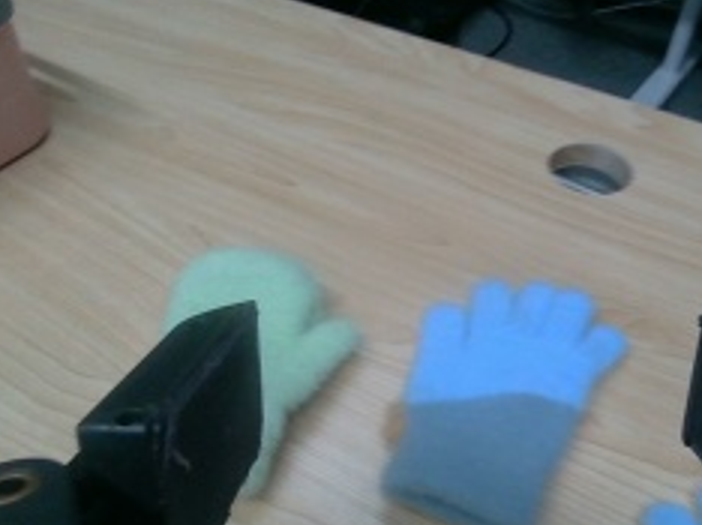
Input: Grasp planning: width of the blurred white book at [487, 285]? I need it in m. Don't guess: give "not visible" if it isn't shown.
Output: not visible
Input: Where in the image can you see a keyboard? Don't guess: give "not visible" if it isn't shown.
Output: not visible
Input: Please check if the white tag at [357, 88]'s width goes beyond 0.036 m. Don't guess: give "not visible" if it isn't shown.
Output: not visible
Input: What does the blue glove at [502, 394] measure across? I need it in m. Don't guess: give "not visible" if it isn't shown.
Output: roughly 0.073 m
